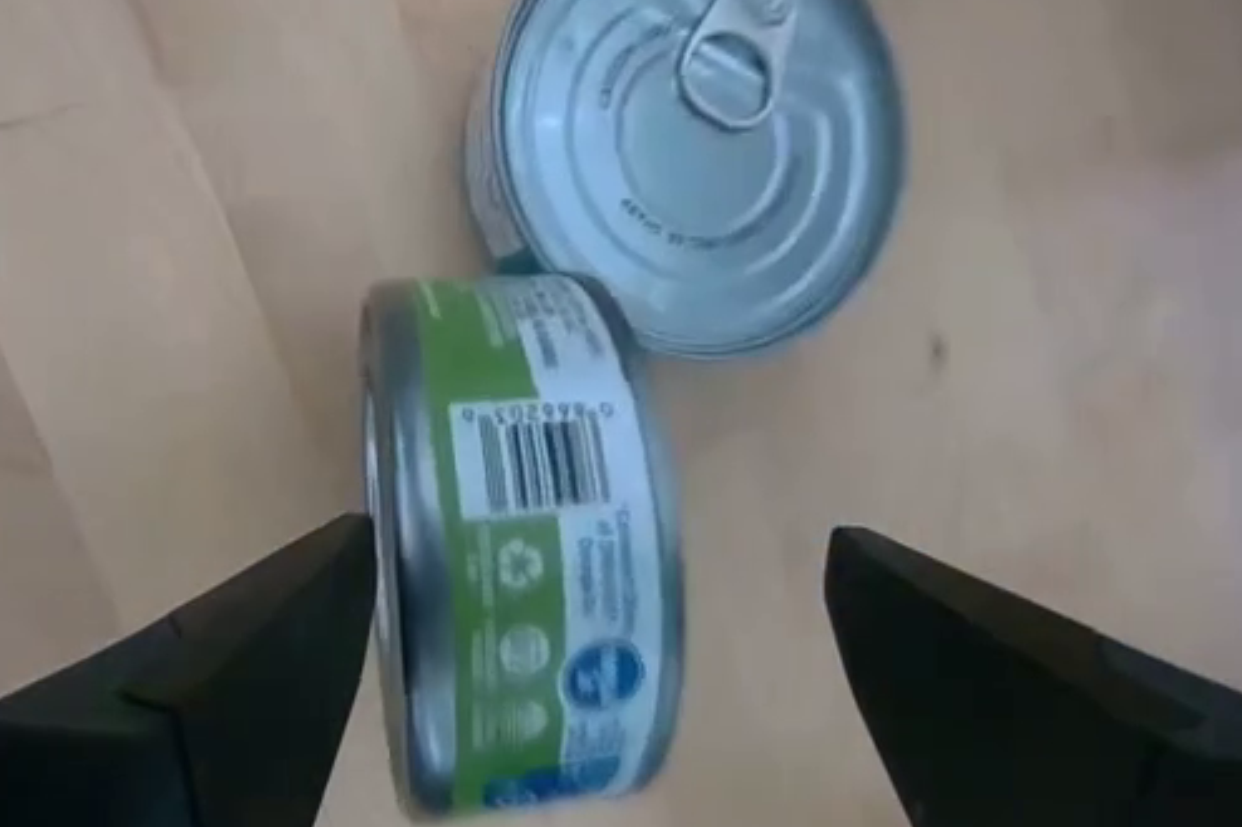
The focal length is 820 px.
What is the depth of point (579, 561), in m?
0.097
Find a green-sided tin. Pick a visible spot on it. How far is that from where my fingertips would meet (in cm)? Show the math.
Where the fingertips would meet: at (614, 552), depth ≈ 10.9 cm
Green-sided tin: at (521, 506), depth ≈ 9.6 cm
Forward = object depth - fingertip depth = 9.6 - 10.9 = -1.3 cm
Right of the fingertips ≈ -1.2 cm
Down from the fingertips ≈ -0.8 cm
Distance = sqrt(forward^2 + right^2 + down^2) = sqrt((-1.3)^2 + (-1.2)^2 + (-0.8)^2) = 1.9 cm
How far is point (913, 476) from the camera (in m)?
0.213
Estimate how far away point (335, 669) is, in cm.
8.9
